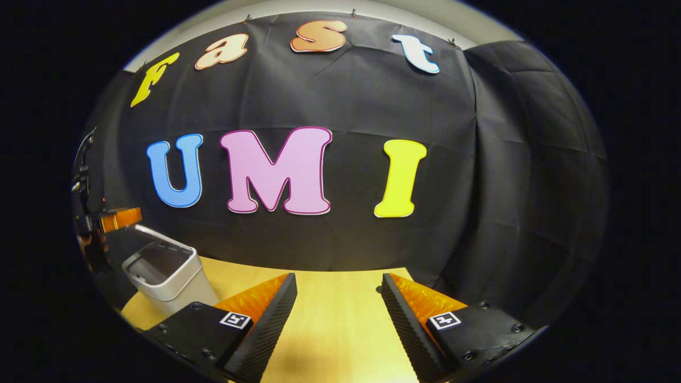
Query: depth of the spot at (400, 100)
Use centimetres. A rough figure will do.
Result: approx. 51 centimetres
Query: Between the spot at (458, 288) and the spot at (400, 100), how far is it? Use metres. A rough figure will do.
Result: approx. 0.97 metres
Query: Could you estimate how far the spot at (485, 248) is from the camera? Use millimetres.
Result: approx. 549 millimetres
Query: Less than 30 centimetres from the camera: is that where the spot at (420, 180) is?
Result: no
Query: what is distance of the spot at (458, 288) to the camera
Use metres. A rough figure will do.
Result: approx. 0.62 metres
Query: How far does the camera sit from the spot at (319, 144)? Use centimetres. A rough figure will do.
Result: approx. 52 centimetres
